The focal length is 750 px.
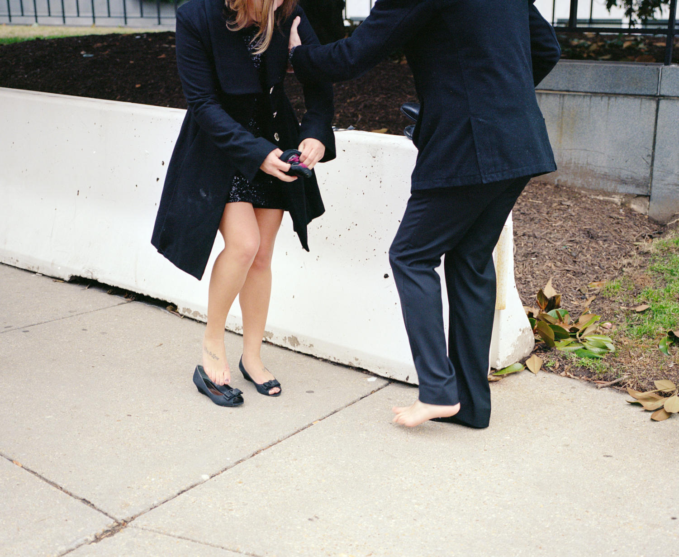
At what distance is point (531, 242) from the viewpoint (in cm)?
511

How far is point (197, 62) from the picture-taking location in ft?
9.83

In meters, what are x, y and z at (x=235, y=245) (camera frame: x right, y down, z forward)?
(-0.44, -0.14, 3.18)

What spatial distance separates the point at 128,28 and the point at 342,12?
44.0 ft

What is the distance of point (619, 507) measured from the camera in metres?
2.59

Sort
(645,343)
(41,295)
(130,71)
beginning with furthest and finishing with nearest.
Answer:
(130,71) → (41,295) → (645,343)

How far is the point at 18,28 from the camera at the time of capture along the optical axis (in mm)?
19391

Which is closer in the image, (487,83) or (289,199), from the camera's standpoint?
(487,83)

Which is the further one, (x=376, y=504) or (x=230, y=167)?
(x=230, y=167)

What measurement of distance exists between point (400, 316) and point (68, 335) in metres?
1.85

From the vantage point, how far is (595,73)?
229 inches

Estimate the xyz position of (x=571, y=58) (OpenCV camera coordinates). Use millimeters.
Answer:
(2147, -2042, 6969)

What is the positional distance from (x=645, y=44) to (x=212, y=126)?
5.82 metres

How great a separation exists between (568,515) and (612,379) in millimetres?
1253

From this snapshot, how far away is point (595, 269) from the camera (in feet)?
16.1

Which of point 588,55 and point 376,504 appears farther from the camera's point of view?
point 588,55

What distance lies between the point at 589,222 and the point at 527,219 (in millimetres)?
465

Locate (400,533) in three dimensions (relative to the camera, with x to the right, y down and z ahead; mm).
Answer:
(198, 832, 2453)

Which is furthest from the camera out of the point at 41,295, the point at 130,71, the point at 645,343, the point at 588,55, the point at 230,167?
the point at 130,71

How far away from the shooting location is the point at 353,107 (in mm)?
6973

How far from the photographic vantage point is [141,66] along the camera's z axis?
8664 mm

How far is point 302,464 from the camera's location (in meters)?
2.88

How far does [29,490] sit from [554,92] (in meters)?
4.92
